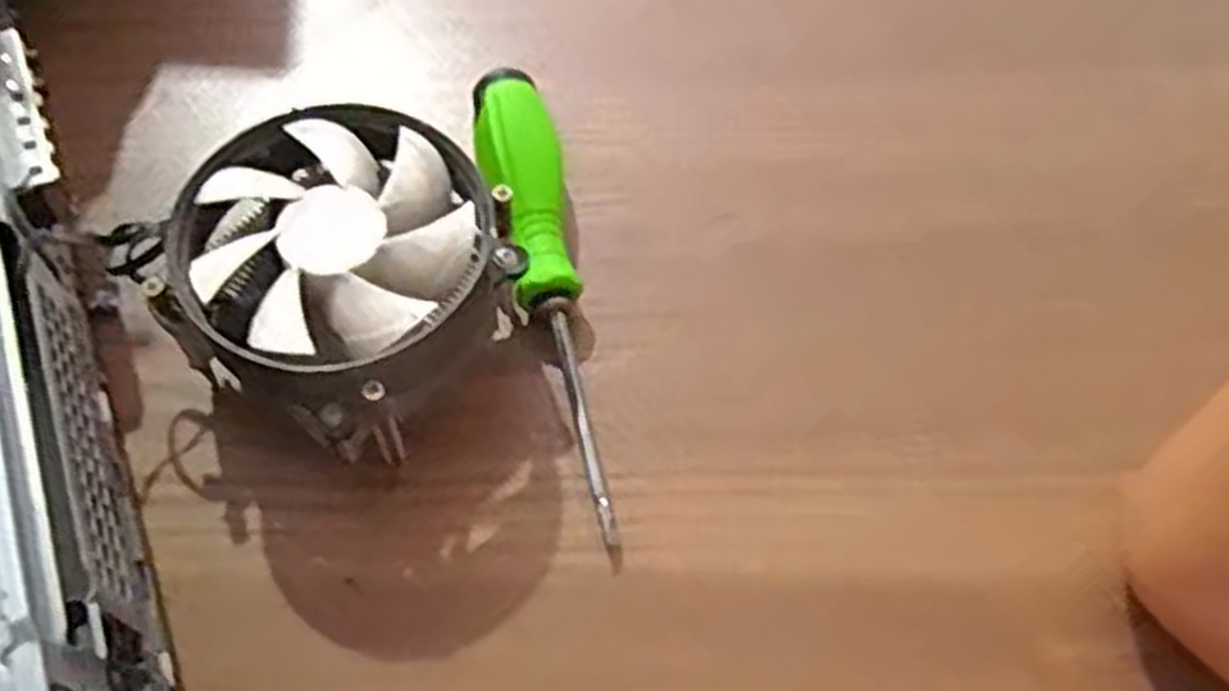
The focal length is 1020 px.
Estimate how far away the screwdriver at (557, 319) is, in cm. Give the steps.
Edges: (494, 71), (618, 567)
True size parallel to the image plane ≈ 17.4 cm
Size in the image = √((618 − 494)² + (567 − 71)²) = 511 px
Distance = focal length × true size ÷ size in the image = 1020 × 17.4 ÷ 511 = 34.7 cm
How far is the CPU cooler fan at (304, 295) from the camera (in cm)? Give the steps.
Edges: (209, 156), (455, 378)
True size parallel to the image plane ≈ 10.7 cm
Size in the image = √((455 − 209)² + (378 − 156)²) = 331 px
Distance = focal length × true size ÷ size in the image = 1020 × 10.7 ÷ 331 = 33.0 cm
